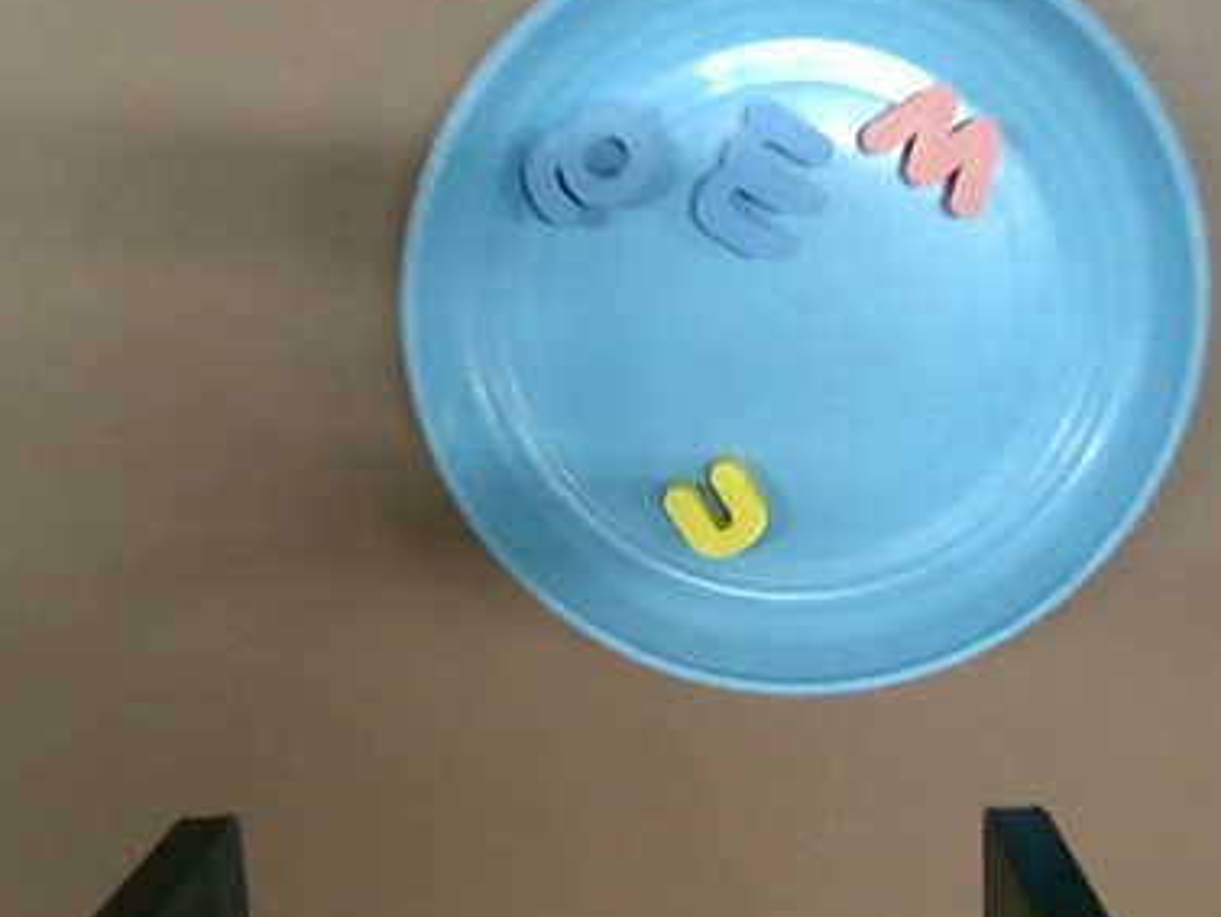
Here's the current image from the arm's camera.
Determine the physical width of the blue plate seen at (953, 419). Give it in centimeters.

19.7 cm

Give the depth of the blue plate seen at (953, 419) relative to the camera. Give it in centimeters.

33.2 cm

